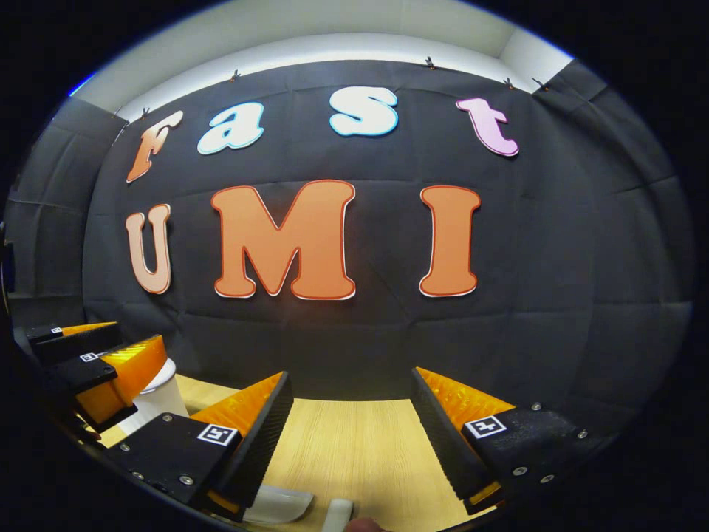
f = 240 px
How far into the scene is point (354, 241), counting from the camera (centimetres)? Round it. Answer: approximately 41 cm
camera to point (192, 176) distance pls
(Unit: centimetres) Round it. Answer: approximately 38 cm
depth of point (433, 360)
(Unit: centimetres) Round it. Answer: approximately 45 cm
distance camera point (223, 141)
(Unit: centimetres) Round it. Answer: approximately 38 cm
